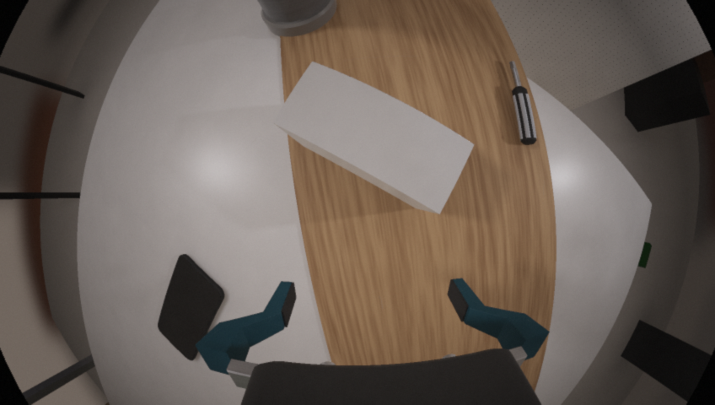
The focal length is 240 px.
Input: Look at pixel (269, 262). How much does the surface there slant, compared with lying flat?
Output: 0 deg
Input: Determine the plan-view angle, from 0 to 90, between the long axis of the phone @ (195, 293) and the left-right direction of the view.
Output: 55 deg
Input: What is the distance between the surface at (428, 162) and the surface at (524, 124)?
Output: 14.9 centimetres
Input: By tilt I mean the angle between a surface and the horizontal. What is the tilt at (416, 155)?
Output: 0 deg
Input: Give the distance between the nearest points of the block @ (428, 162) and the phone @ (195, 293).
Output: 18.3 centimetres
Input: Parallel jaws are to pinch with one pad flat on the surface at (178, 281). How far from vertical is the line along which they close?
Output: 0 deg
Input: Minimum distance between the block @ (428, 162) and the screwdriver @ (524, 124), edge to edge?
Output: 9.5 centimetres
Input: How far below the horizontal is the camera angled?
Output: 87 deg
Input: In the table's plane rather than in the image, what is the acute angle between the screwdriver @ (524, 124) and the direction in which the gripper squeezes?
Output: 87 deg
